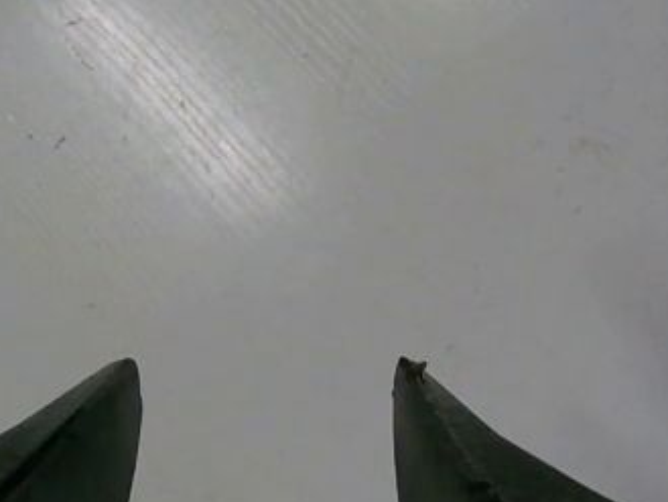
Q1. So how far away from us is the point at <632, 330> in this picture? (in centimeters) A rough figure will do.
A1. It's about 29 centimeters away.

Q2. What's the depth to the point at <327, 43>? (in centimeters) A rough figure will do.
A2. 31 centimeters or so.

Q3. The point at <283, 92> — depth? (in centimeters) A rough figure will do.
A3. About 32 centimeters.

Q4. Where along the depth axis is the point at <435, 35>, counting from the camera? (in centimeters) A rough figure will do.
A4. 30 centimeters from the camera.

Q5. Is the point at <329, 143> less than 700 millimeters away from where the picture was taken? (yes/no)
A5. Yes

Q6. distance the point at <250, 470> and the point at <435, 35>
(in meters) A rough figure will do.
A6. Estimated: 0.20 meters.

